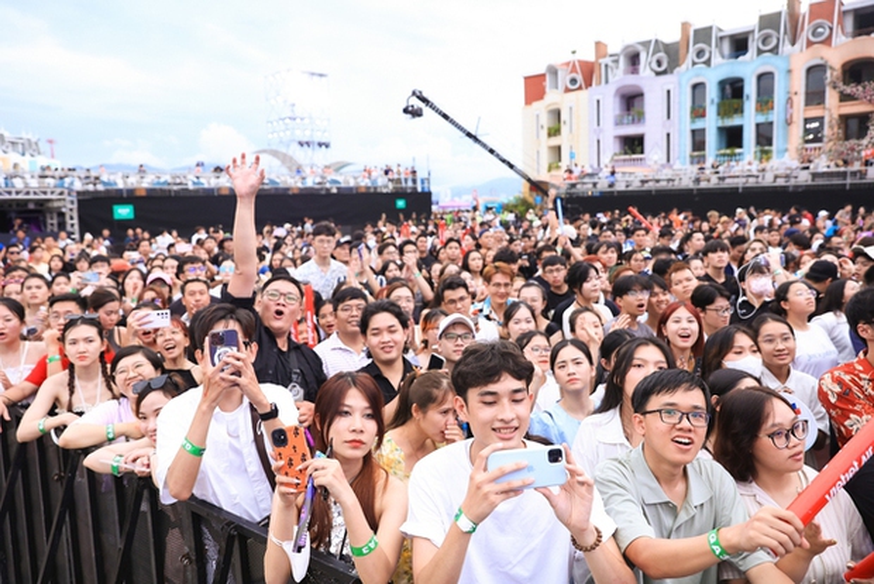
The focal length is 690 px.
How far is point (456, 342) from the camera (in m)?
4.062
